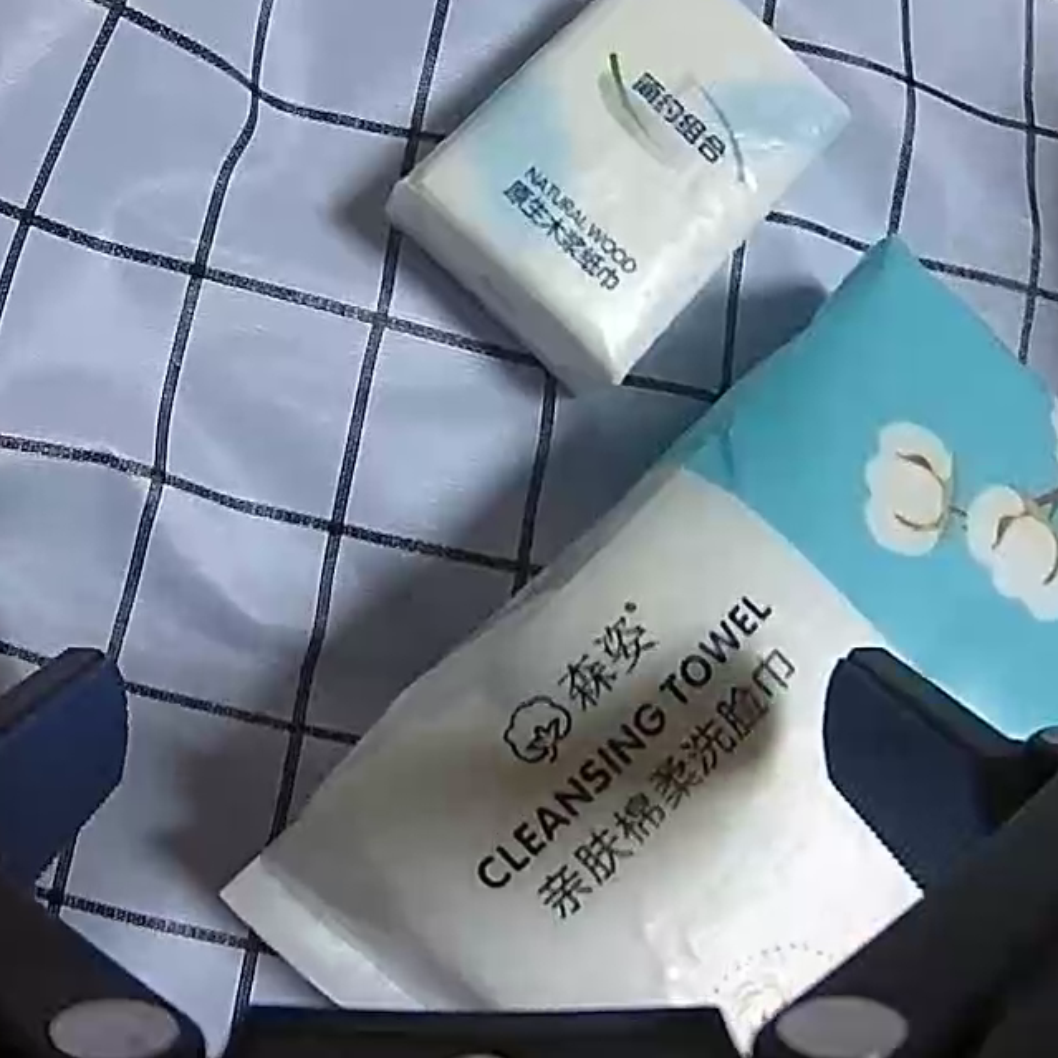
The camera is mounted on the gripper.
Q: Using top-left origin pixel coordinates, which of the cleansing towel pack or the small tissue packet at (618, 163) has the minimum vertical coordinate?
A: the small tissue packet
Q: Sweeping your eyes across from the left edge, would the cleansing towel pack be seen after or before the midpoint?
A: after
